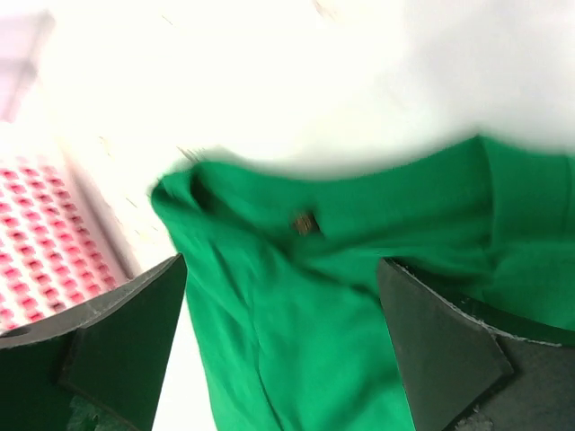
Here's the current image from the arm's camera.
> How far left or right of the fingertips is the point at (340,314)?
right: 1.1 in
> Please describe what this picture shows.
A crumpled piece of green fabric lies on a white surface between two dark gripper fingers, with a blurry pink-and-white patterned object at the left edge.
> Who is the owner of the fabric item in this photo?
The photo does not show who owns the fabric item, so I cannot tell.
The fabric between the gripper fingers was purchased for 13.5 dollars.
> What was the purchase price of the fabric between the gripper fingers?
13.5 dollars.
